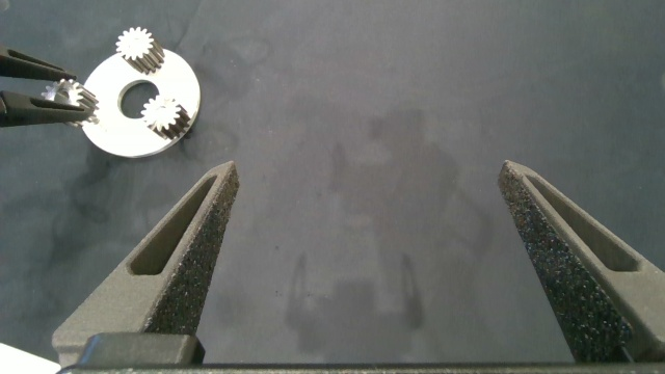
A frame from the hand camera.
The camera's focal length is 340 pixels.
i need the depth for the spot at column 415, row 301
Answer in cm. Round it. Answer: 33 cm
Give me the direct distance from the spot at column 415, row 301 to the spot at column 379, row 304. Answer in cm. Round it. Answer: 4 cm
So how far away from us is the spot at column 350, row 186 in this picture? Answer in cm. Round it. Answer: 36 cm
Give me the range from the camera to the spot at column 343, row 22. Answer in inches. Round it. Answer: 16 in
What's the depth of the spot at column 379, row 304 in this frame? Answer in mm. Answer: 334 mm
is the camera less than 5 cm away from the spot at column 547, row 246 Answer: no
